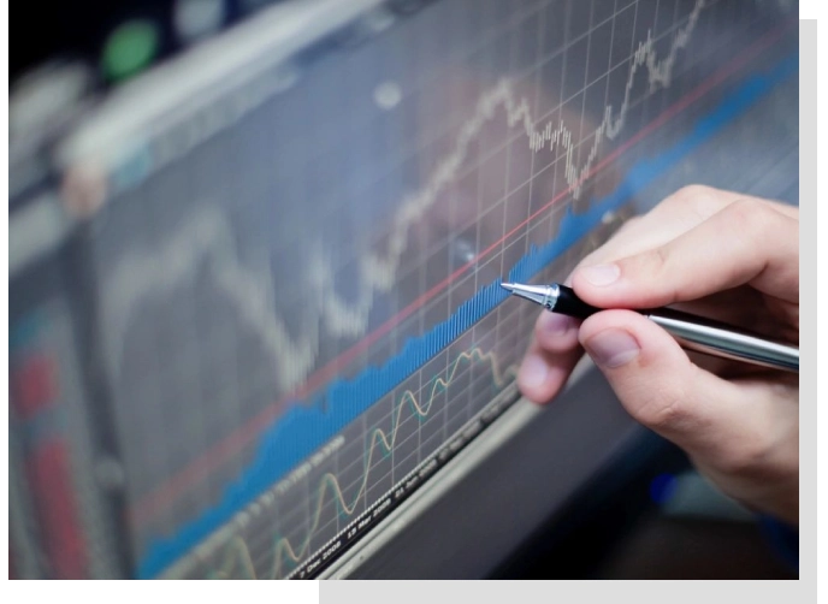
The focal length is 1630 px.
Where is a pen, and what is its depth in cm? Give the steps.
Location: (674, 326)
Endpoints: (503, 283), (797, 360)
Apparent size = √((797 − 503)² + (360 − 283)²) = 304 px
Real size ≈ 9.0 cm
Distance = focal length × real size ÷ apparent size = 1630 × 9.0 ÷ 304 = 48.3 cm
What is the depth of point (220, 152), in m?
0.354
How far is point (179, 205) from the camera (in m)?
0.353
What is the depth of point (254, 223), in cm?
37.0
